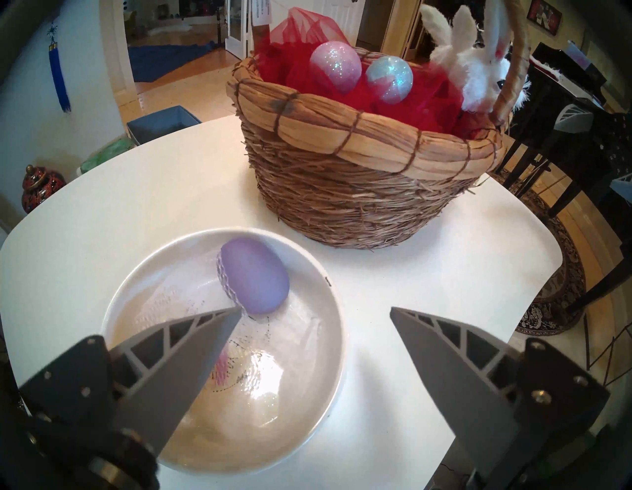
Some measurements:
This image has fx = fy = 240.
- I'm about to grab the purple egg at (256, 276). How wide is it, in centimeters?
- approximately 5.3 centimeters
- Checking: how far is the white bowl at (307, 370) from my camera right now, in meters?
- approximately 0.145 meters
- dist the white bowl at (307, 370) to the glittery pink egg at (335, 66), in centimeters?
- approximately 20.6 centimeters
